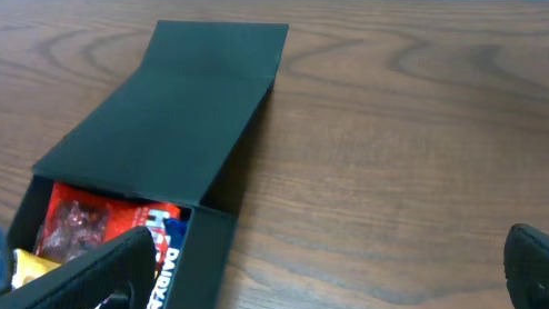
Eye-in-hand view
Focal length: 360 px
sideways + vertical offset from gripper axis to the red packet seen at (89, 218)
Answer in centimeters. 23.7 centimeters to the left, 16.5 centimeters down.
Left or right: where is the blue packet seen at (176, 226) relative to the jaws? Left.
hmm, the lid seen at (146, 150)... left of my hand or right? Left.
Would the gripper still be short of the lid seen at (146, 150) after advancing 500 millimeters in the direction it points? Nope.
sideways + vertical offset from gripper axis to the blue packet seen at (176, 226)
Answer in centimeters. 13.8 centimeters to the left, 15.2 centimeters down.
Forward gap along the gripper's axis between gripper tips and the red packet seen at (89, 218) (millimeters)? 213 millimeters.
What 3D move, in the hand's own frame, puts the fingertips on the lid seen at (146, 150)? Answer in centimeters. 18.4 centimeters to the left, 10.7 centimeters down, 24.8 centimeters forward.
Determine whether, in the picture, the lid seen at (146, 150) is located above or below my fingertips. Above.
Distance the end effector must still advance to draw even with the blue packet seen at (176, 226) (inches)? 7.4 inches.
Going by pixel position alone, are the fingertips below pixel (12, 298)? Nope.
